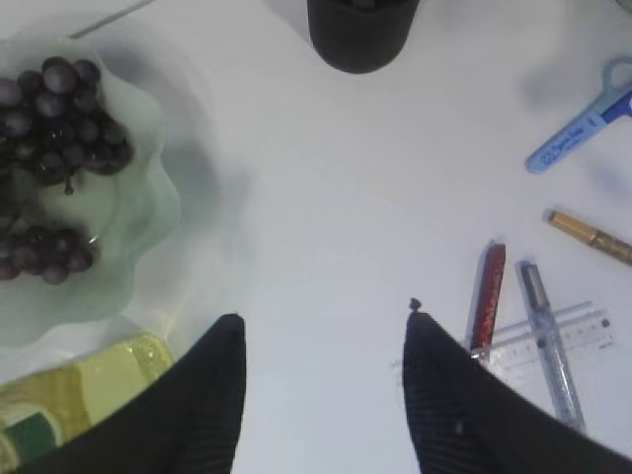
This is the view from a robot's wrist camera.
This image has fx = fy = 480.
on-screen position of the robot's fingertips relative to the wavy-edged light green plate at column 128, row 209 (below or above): Below.
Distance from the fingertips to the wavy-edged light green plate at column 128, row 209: 0.31 meters.
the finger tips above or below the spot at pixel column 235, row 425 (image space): Above.
